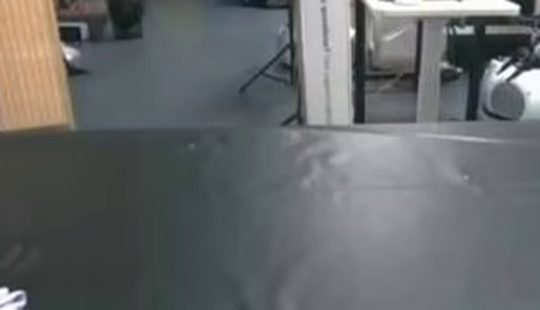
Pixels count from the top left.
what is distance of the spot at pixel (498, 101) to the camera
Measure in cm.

270.9 centimetres.

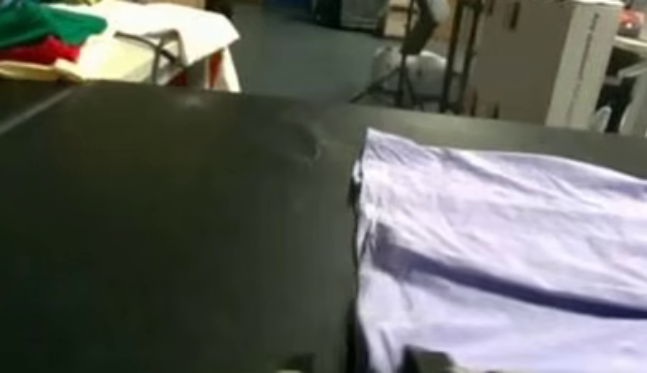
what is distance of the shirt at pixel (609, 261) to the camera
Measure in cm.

32.9 centimetres.

